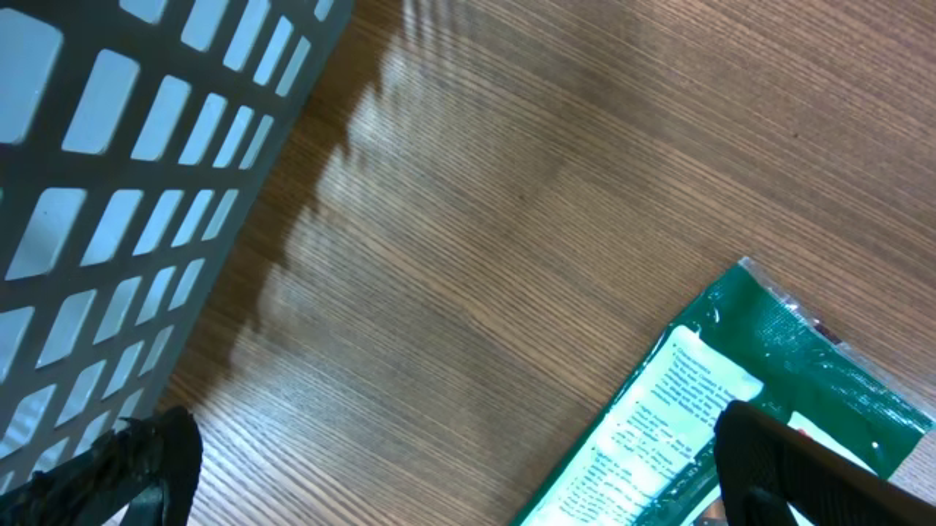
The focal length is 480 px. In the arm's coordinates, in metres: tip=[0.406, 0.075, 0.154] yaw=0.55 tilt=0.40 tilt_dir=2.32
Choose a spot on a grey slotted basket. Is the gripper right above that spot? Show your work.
Grey slotted basket: at (157, 86)
Going straight down, the gripper lands at: (492, 306)
Gap right in the picture ≈ -0.097 m
Gap up in the picture ≈ 0.082 m
Picture right, in the arm's axes = (cos(yaw), sin(yaw)) = (cos(0.55), sin(0.55)) = (0.853, 0.523)
Picture up, in the arm's axes = (-sin(yaw), cos(yaw)) = (-0.523, 0.853)
Move = gap right × picture right + gap up × picture up = -0.097 × (0.853, 0.523) + 0.082 × (-0.523, 0.853) = (-0.126, 0.019) m
Goal = tip + move = (0.406, 0.075) + (-0.126, 0.019) = (0.280, 0.094) m
Length of the move = √((-0.126)² + 0.019²) = 0.127 m
Lined up (within 0.02 m)? 0.127 ≥ 0.02, so no
